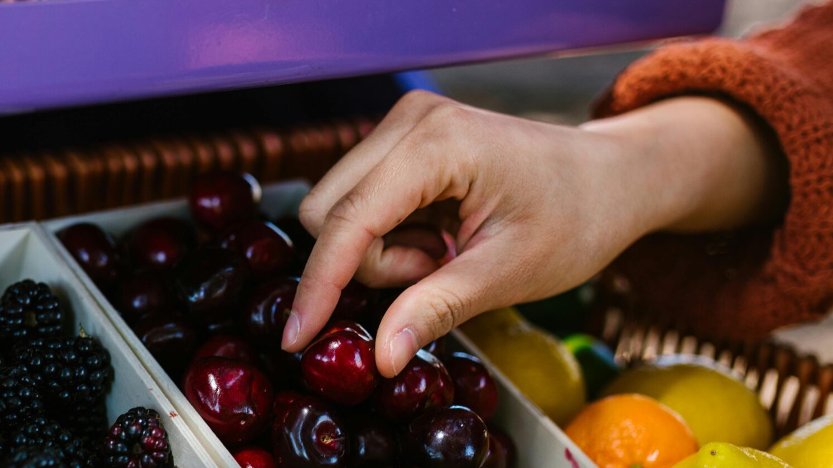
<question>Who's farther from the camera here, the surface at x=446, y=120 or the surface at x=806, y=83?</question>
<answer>The surface at x=806, y=83 is further away.</answer>
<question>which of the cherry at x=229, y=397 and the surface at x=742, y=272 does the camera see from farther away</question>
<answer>That's the surface at x=742, y=272.</answer>
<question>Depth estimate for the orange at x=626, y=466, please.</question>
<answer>42.0 cm, roughly.</answer>
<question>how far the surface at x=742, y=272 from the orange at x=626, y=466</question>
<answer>It comes to 12.2 cm.</answer>
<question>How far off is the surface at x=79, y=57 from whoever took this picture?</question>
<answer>Roughly 32.1 cm from the viewpoint.</answer>
